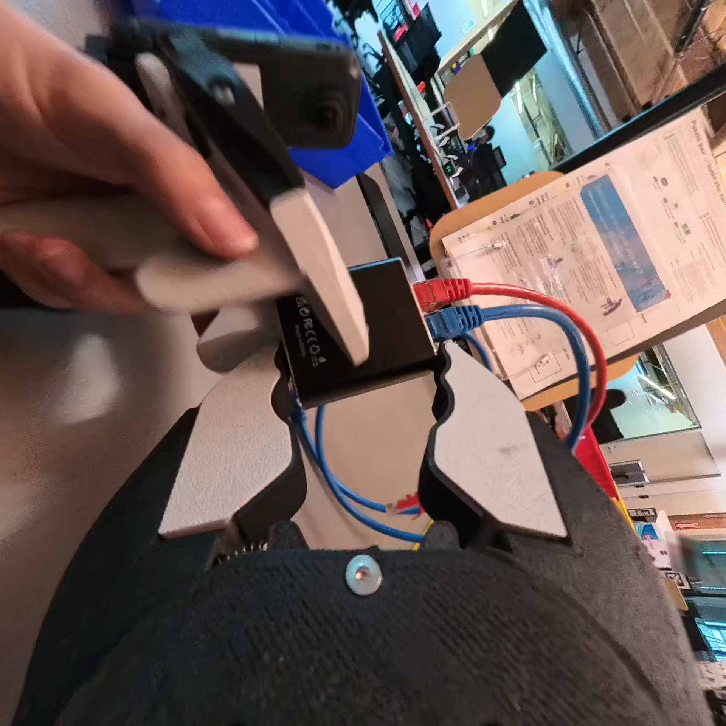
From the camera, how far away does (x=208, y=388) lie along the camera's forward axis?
20.9 centimetres

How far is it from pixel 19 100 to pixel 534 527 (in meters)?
0.16

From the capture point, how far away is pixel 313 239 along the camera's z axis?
0.09 m

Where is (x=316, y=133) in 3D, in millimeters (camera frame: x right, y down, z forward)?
(-27, -131, 173)

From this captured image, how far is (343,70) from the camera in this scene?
0.497ft

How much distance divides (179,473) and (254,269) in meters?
0.06

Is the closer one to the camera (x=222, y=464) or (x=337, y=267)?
(x=222, y=464)

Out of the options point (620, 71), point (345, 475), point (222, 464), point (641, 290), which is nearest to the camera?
point (222, 464)

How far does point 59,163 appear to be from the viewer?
9.2cm

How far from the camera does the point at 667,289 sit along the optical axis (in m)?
0.46

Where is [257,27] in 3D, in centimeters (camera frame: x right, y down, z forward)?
(-8.7, -27.7, 25.2)

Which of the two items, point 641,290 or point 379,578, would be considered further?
point 641,290

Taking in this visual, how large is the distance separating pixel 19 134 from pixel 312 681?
0.474 feet

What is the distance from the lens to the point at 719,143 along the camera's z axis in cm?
302.2

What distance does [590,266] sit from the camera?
469 millimetres

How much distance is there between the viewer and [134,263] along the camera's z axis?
106 mm

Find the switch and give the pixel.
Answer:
(369, 326)

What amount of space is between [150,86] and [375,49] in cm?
594.0
